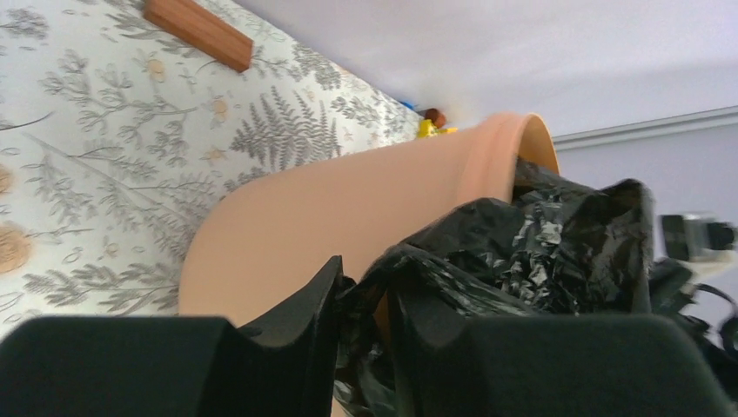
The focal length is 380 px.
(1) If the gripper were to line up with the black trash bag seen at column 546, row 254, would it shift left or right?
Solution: Right.
